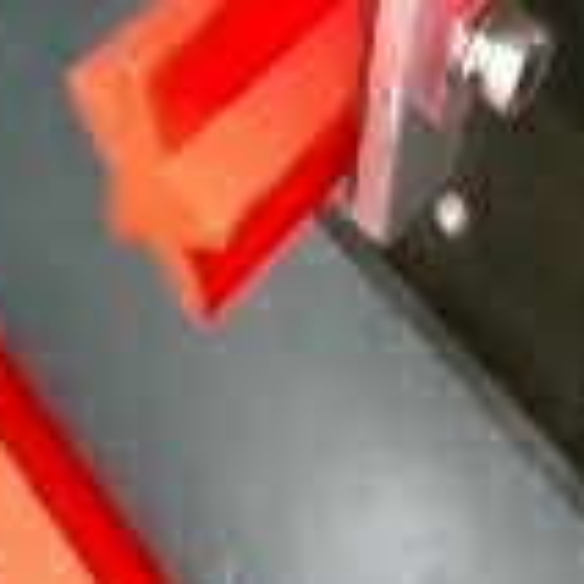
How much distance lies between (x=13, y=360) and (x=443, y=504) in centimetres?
19.0

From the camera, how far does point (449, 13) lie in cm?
10.7

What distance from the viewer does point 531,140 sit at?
308 mm

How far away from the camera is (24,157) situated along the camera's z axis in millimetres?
386

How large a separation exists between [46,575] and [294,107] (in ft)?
0.700

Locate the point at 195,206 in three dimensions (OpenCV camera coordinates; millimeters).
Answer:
(-13, -9, 118)

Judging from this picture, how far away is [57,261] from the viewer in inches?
14.72

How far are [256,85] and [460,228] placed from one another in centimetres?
18.9

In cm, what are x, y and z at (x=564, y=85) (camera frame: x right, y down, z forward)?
(9.4, -5.4, 30.1)

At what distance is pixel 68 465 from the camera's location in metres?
0.345

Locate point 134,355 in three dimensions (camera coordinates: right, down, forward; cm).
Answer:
(-6.5, 2.0, 35.5)

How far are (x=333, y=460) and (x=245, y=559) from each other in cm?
4.5

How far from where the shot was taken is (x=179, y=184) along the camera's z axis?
0.119m

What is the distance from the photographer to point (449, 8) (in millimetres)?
107

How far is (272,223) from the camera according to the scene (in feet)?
0.410

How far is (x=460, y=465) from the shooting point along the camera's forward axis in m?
0.308
